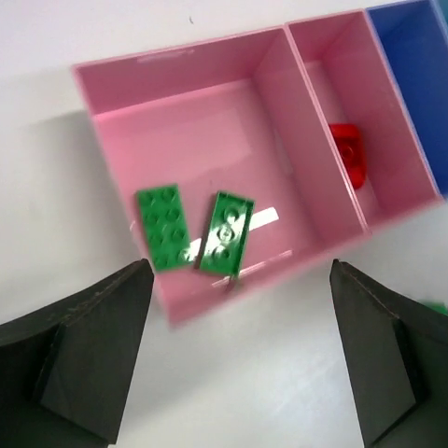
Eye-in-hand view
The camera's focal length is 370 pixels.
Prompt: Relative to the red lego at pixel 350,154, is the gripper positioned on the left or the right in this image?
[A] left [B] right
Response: A

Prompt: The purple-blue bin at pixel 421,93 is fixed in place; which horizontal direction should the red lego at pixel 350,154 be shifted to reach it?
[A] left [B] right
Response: B

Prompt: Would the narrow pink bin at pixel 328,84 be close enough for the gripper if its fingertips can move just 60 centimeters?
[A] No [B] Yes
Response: B

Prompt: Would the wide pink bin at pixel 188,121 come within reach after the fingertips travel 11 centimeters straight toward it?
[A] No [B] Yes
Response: A

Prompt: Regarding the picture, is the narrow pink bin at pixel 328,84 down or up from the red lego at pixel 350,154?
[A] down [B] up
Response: B

